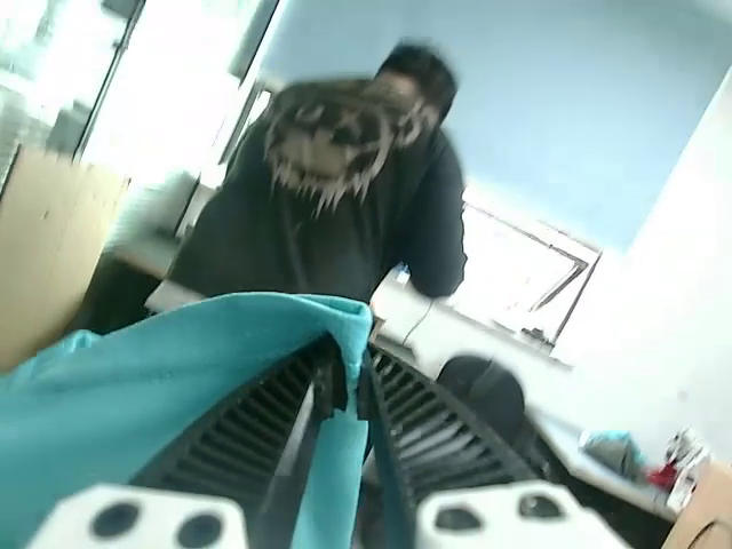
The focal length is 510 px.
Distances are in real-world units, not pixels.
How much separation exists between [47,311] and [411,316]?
144.5 cm

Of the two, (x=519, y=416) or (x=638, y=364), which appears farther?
(x=638, y=364)

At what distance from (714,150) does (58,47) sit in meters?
2.443

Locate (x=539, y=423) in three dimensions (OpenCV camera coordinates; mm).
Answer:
(676, 622, 2162)

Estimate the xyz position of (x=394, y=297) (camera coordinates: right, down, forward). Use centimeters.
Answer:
(7.6, 10.7, 238.3)

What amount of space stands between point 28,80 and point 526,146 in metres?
1.747

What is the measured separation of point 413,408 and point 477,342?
2.361 meters

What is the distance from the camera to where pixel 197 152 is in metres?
2.025

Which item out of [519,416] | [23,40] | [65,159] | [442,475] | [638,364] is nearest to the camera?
[442,475]

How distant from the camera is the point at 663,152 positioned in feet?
7.235

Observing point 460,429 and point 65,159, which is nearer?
point 460,429

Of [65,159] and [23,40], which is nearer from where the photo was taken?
[23,40]

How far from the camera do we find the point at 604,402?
8.078ft

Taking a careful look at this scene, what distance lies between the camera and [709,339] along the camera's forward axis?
95.37 inches

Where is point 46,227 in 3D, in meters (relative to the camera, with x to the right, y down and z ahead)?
(-0.848, -0.123, 1.325)

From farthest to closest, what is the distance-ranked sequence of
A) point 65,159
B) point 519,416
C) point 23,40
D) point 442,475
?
point 519,416
point 65,159
point 23,40
point 442,475

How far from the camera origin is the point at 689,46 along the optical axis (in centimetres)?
212.5

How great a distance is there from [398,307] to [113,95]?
1421mm

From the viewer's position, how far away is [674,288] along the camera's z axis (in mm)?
2368

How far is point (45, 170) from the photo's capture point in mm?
1259

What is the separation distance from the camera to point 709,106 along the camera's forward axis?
2.204 meters

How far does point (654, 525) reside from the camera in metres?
1.900

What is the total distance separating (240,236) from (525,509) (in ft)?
2.456
